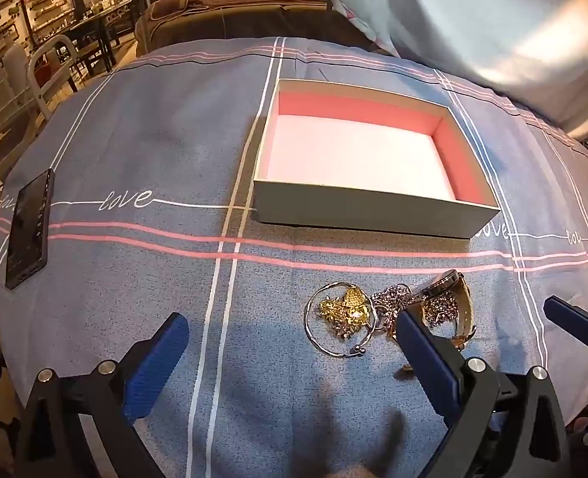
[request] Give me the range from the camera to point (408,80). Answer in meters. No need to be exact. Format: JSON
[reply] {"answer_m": 0.29}
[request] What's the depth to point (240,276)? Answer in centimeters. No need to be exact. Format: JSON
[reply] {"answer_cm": 18}
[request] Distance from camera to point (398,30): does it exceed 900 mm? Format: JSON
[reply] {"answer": false}
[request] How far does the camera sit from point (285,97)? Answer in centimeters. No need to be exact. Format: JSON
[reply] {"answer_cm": 25}
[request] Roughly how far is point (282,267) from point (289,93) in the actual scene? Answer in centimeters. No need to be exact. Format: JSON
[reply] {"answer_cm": 18}
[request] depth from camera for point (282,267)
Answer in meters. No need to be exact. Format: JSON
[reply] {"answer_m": 0.19}
